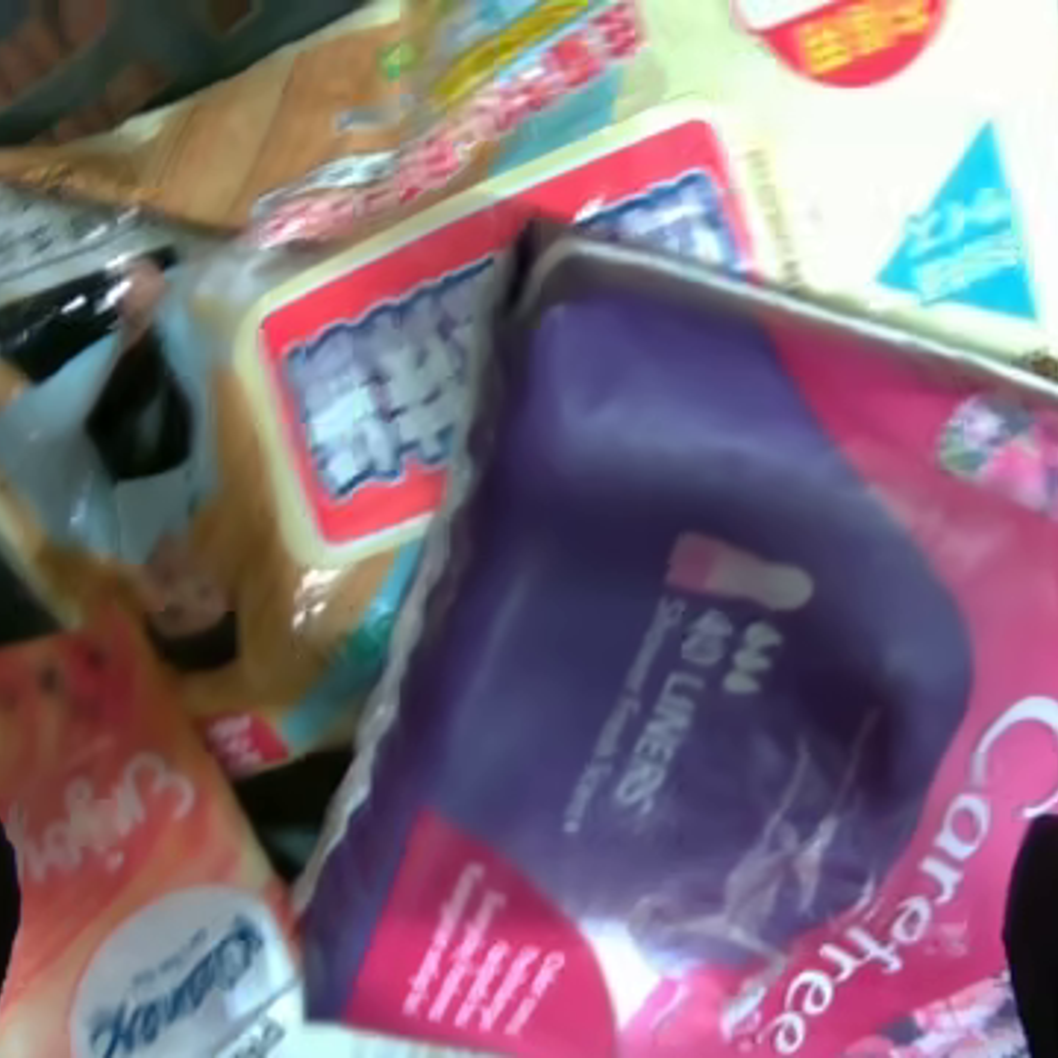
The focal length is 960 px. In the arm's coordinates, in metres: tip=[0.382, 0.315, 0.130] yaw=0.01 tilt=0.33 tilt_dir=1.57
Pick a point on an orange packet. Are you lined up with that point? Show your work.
Orange packet: pixel (98, 839)
Spot straight below the gripper: (489, 765)
Offset right in the image ≈ -0.062 m
Offset up in the image ≈ -0.023 m
Image right, in the arm's axes = (cos(yaw), sin(yaw)) = (cos(0.01), sin(0.01)) = (1.000, 0.010)
Image up, in the arm's axes = (-sin(yaw), cos(yaw)) = (-0.010, 1.000)
Move = offset right * image right + offset up * image up = -0.062 * (1.000, 0.010) + (-0.023) * (-0.010, 1.000) = (-0.062, -0.024) m
Target = tip + move = (0.382, 0.315) + (-0.062, -0.024) = (0.320, 0.291) m
Length of the move = sqrt((-0.062)^2 + (-0.024)^2) = 0.066 m
Lined up (within 0.02 m)? 0.066 >= 0.02, so no
